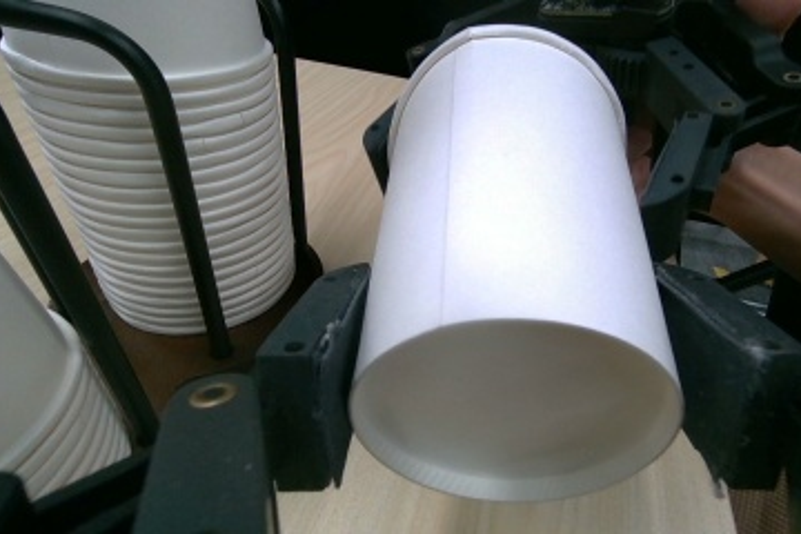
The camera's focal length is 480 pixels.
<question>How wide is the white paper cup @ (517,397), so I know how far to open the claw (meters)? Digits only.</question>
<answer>0.045</answer>
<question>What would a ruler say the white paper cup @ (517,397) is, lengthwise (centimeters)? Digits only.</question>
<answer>9.4</answer>
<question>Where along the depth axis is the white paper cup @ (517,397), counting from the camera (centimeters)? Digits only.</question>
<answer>7.3</answer>
